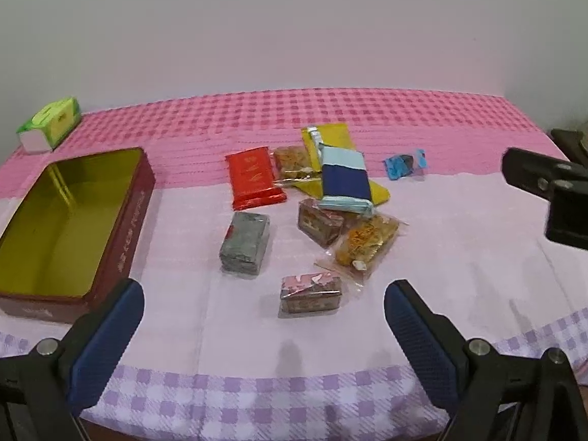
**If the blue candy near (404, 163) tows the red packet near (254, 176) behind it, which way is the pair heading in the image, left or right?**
right

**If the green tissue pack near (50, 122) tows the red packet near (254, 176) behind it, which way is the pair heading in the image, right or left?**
left

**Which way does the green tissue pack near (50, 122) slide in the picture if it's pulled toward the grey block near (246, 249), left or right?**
right

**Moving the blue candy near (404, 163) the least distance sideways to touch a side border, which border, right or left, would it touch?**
right

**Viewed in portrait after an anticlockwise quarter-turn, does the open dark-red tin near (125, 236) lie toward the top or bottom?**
bottom

